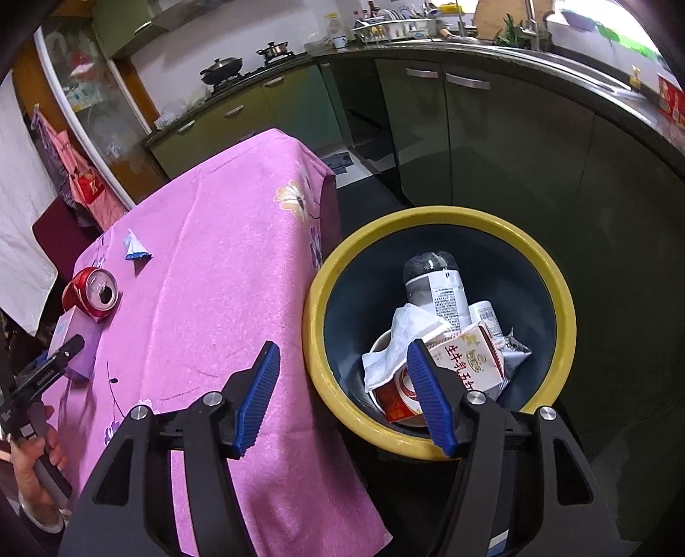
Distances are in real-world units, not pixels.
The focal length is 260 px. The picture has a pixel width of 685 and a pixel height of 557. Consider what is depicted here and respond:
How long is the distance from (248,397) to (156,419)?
0.117 ft

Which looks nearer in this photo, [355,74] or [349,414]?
[349,414]

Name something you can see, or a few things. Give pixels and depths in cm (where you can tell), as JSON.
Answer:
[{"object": "can", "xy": [92, 291]}, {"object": "scrap", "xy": [135, 247], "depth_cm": 28.3}, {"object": "bottle", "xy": [437, 283], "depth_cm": 24.0}, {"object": "crumpled tissue", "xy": [403, 339]}, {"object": "box", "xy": [86, 354]}, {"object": "milk carton", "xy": [471, 360], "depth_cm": 17.8}]

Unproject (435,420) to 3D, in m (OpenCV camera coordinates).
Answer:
(0.032, 0.046, 0.076)

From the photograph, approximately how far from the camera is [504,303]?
24.9cm

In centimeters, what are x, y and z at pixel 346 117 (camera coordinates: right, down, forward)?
(4.1, -101.6, 139.7)

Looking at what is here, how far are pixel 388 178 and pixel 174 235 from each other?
3.934 ft

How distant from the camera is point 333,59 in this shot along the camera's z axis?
3.276 feet

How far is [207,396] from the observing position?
72mm

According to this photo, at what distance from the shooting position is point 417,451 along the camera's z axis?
133 millimetres

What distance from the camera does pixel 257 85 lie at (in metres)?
1.273

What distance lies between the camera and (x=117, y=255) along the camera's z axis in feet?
1.142

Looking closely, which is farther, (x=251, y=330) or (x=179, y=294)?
(x=179, y=294)

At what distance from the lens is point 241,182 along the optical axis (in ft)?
1.021

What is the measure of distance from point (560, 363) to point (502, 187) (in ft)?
1.670

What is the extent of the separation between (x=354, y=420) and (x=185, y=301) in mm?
175

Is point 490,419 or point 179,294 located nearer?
point 490,419

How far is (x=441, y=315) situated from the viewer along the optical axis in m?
0.230
